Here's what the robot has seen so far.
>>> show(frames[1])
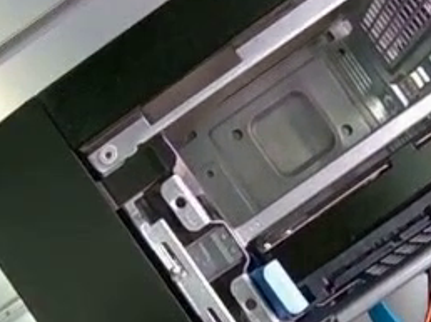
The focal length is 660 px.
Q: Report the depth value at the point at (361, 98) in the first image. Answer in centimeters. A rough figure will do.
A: ~36 cm
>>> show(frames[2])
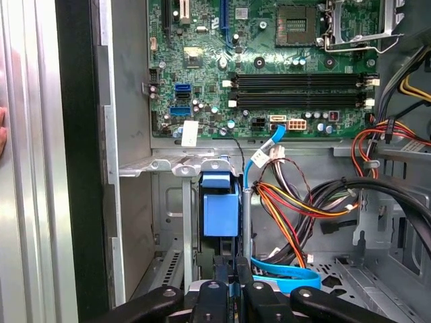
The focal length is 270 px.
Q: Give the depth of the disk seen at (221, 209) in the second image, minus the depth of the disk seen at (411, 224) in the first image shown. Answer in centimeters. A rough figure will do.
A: -3 cm
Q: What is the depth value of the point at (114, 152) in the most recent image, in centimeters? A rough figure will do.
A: ~15 cm
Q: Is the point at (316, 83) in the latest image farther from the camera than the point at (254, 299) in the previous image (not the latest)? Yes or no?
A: yes
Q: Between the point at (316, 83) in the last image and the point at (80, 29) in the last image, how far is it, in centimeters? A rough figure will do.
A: ~23 cm
